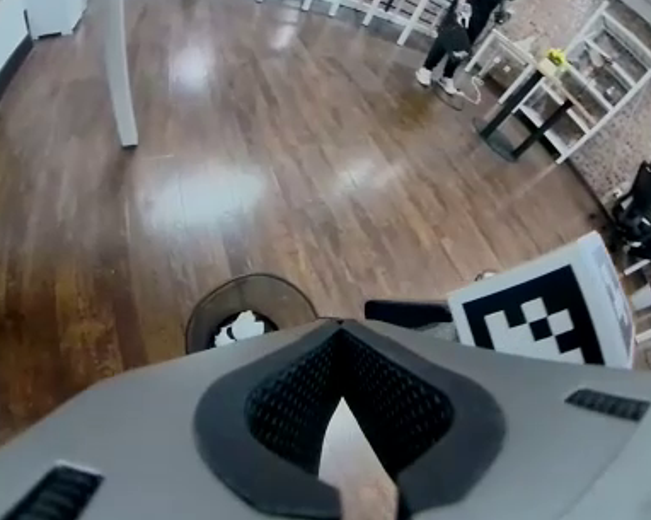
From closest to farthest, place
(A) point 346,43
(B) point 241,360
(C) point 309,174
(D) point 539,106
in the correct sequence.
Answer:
(B) point 241,360, (C) point 309,174, (A) point 346,43, (D) point 539,106

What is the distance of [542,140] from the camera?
98.39 inches

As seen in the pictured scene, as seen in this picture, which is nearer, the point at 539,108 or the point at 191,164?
the point at 191,164

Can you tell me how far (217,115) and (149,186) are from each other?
1.442ft

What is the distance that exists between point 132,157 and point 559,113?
2.793 m

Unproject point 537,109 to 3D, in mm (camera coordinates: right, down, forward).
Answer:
(3127, -1994, 2596)

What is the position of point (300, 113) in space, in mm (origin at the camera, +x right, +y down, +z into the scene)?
(-126, -697, 1088)

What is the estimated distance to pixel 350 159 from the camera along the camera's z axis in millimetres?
1077

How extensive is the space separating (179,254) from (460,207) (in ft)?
4.163

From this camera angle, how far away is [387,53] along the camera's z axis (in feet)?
6.152

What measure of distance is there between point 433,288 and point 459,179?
76.7cm

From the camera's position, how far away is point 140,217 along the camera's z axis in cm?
67.5

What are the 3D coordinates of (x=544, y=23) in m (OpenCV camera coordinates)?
(3.296, -3.239, 1.936)

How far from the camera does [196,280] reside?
0.685 m

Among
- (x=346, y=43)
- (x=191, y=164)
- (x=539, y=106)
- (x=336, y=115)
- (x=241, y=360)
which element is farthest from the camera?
(x=539, y=106)

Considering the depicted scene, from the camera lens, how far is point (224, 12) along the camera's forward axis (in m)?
1.279

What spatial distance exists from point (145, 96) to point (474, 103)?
9.393 ft

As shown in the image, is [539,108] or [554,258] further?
[539,108]

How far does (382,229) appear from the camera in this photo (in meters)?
0.977

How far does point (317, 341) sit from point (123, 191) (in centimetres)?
89.0

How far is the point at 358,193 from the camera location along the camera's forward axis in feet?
3.317

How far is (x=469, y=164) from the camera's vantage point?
144.7cm

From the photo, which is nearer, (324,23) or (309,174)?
(309,174)
